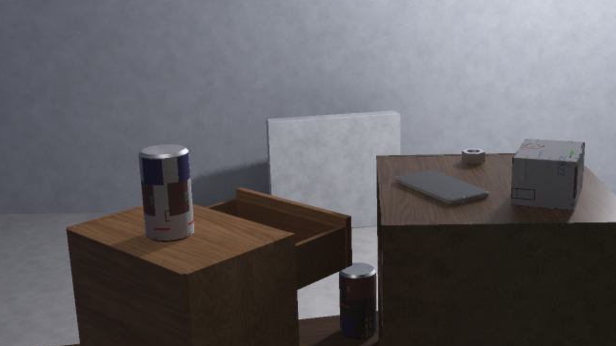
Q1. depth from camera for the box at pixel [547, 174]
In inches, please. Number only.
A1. 40.7

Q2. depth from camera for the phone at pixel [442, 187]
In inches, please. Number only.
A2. 44.2

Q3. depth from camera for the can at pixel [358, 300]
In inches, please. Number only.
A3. 55.6

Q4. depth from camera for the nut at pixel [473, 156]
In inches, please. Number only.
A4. 49.9

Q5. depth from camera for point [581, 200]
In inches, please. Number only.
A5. 42.3

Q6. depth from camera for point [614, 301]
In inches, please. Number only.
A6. 39.8

